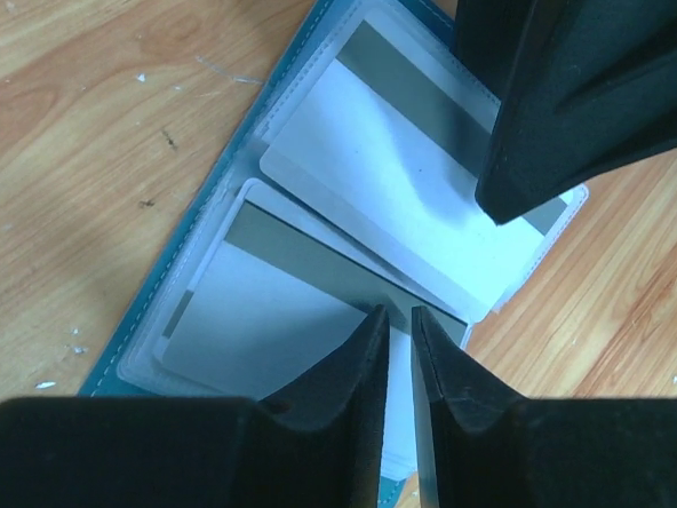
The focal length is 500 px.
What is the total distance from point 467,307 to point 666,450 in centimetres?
12.9

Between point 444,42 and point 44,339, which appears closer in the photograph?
point 44,339

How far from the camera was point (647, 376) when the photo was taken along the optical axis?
220 millimetres

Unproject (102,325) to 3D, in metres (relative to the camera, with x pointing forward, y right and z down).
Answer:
(0.137, -0.061, 0.019)

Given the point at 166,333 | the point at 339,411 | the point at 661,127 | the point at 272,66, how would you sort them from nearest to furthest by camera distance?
the point at 339,411, the point at 661,127, the point at 166,333, the point at 272,66

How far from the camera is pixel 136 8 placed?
13.7cm

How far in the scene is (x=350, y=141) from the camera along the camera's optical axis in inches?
5.68

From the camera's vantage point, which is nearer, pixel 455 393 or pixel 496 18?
pixel 455 393

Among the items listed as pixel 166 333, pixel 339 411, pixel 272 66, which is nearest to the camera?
pixel 339 411

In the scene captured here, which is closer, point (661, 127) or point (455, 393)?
point (455, 393)

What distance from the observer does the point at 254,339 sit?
0.445 ft

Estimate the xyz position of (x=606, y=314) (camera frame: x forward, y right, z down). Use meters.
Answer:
(0.208, 0.120, 0.027)

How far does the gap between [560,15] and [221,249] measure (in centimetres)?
9.6

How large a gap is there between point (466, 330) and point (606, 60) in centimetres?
9.4

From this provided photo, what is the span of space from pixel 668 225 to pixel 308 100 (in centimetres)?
19.0

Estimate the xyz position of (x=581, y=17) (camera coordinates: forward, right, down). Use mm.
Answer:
(89, 46, -45)

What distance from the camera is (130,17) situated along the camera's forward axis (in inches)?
5.39

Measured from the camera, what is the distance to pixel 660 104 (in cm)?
10.5

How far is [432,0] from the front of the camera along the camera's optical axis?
169mm

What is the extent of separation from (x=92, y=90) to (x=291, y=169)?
0.054 meters

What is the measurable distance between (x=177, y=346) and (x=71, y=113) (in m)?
0.065

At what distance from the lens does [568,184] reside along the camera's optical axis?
12.1cm

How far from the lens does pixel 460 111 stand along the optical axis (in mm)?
156
